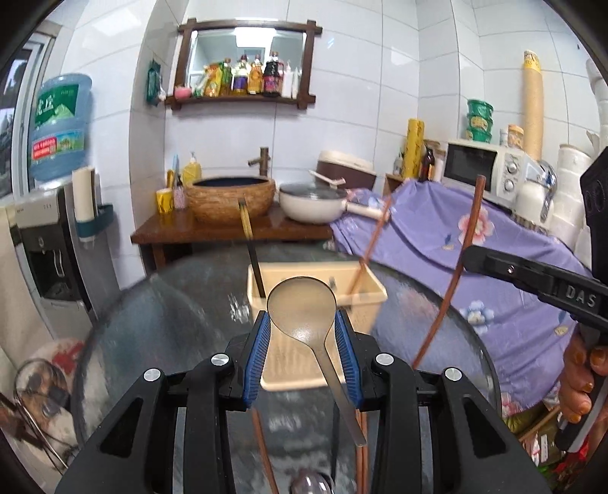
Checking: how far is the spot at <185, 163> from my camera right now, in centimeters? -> 104.6 cm.
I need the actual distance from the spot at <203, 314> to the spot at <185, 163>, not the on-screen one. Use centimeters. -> 97.8 cm.
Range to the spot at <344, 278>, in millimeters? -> 292 mm.
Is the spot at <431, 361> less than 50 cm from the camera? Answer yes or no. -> Yes.
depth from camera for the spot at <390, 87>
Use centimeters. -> 107.3 cm.
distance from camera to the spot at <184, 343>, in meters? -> 0.331 m.
